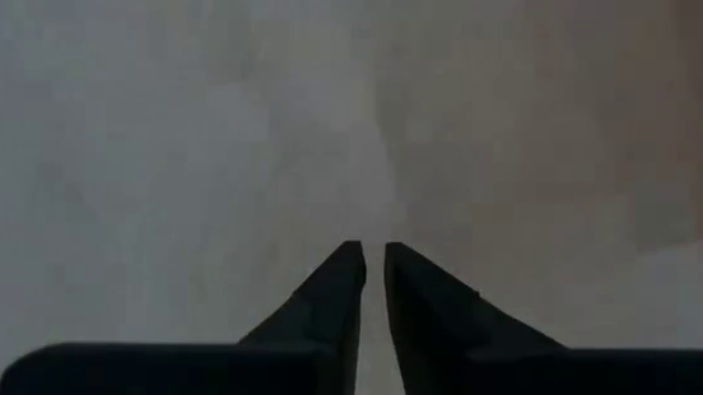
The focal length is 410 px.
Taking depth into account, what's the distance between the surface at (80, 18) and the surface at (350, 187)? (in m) Looks like 0.134 m.
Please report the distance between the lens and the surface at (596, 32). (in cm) It's 16.8 cm away.
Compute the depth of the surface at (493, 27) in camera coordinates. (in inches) Somewhere near 6.6 in.
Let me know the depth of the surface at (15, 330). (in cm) Roughly 15.0 cm.
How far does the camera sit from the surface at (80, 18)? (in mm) 165 mm.
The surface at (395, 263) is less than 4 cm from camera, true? No.
